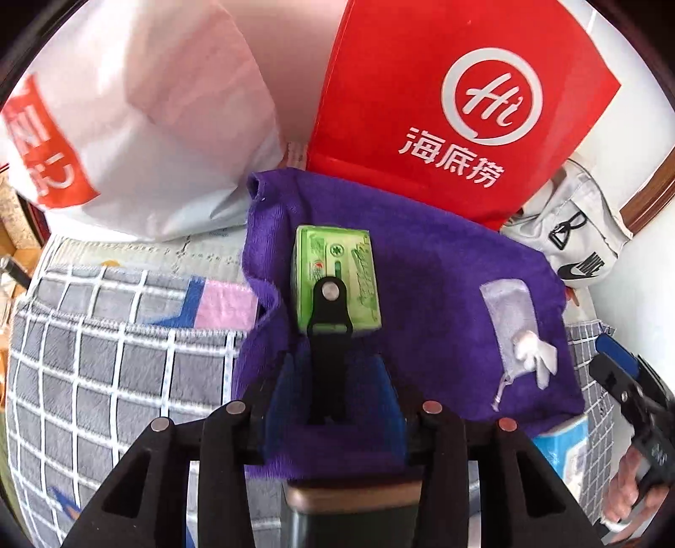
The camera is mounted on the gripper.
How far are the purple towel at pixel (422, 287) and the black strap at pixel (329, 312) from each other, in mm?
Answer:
That's roughly 97 mm.
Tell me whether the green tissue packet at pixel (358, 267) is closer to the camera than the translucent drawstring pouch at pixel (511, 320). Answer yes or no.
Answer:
Yes
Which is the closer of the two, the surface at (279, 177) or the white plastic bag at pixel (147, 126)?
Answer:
It's the white plastic bag at pixel (147, 126).
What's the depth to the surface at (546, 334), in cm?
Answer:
Somewhere near 23.0 cm.
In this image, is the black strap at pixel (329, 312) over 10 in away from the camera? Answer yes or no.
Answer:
No
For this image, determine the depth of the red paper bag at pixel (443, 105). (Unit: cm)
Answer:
That's 13.2 cm.
